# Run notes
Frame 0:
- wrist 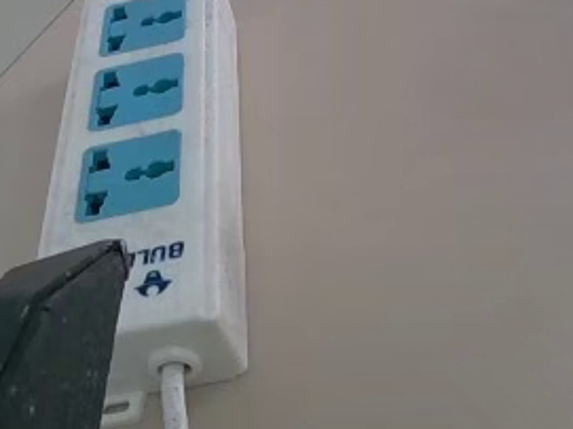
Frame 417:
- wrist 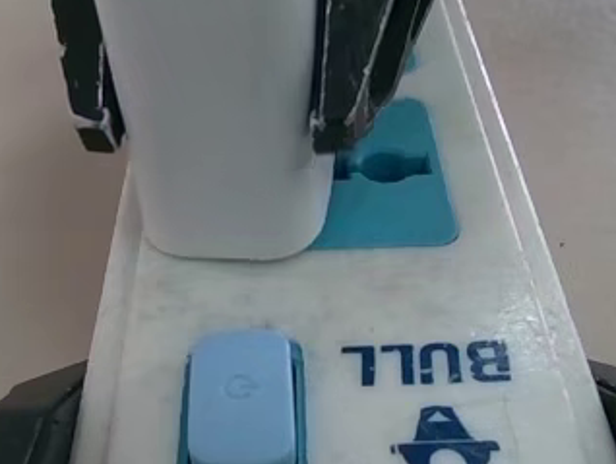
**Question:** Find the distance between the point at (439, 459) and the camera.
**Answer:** approx. 7.5 centimetres

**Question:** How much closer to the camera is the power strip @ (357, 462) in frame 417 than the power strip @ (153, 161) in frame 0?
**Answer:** 18.2 centimetres

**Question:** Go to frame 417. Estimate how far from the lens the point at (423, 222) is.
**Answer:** approx. 10.1 centimetres

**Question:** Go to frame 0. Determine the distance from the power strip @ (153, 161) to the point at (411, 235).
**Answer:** approx. 8.3 centimetres

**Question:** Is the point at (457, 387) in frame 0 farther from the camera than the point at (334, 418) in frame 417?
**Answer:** yes

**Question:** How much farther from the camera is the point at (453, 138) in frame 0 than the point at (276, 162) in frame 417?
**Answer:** 19.6 centimetres

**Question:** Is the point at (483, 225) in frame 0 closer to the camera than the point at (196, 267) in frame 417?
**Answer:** no

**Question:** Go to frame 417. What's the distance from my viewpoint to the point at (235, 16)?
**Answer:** approx. 7.5 centimetres

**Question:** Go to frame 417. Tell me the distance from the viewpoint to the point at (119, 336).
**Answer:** approx. 8.8 centimetres

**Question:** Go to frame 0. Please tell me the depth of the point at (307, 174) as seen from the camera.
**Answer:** approx. 28.8 centimetres

